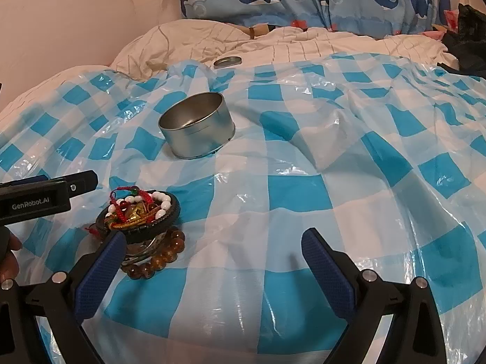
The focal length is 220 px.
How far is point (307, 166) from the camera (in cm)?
20.8
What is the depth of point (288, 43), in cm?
71.9
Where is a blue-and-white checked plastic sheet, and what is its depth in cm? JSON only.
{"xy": [282, 196], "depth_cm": 18.2}
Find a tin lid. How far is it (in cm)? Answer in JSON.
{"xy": [228, 61], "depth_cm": 68.4}
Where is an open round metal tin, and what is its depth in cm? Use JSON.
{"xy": [196, 129], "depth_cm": 25.1}
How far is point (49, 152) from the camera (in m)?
0.328
